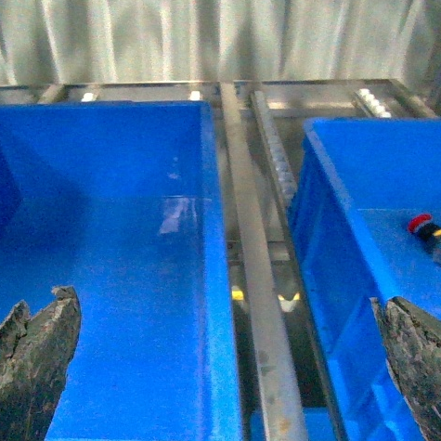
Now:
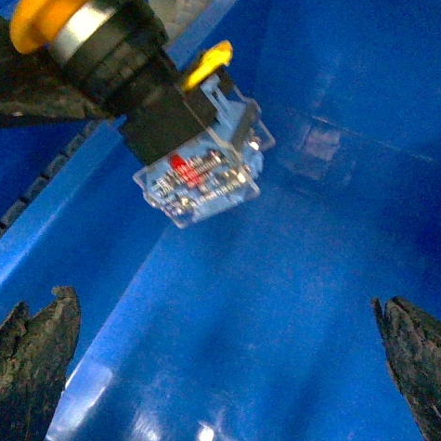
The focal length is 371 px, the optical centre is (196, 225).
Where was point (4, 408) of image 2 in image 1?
on the gripper
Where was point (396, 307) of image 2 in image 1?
on the gripper
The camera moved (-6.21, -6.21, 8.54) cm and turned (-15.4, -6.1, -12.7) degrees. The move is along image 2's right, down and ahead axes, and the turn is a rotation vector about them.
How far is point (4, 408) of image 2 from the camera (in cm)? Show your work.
Match in image 1: it moves with the camera, so can't triangulate
Depth by eye ≈ 7.1 cm
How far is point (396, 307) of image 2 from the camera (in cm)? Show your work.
Match in image 1: it moves with the camera, so can't triangulate
Depth by eye ≈ 9.3 cm
